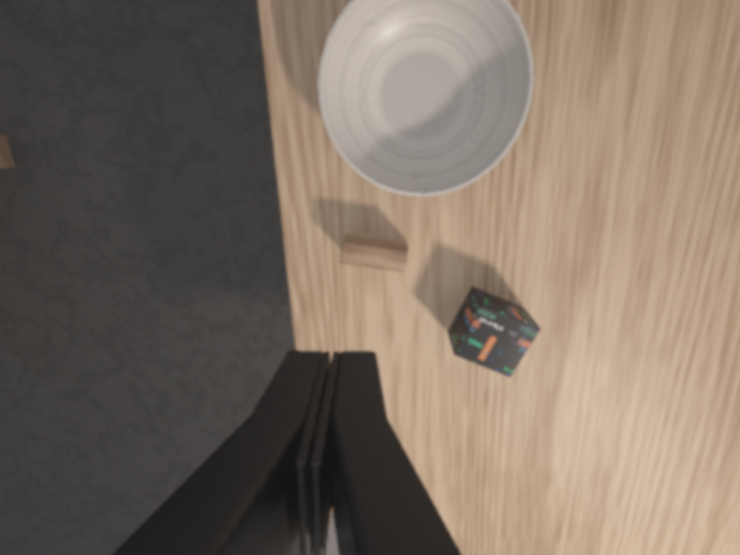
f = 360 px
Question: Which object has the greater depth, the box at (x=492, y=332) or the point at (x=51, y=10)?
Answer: point at (x=51, y=10)

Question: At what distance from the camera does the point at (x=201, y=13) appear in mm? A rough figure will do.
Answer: 993

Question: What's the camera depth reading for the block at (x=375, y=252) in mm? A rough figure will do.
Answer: 375

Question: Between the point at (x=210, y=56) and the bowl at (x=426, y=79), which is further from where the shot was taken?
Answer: point at (x=210, y=56)

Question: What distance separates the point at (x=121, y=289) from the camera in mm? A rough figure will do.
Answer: 1338

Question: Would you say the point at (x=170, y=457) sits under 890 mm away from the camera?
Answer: No

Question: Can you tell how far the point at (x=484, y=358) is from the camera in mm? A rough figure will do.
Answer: 397

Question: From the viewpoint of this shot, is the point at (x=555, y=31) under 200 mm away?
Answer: No

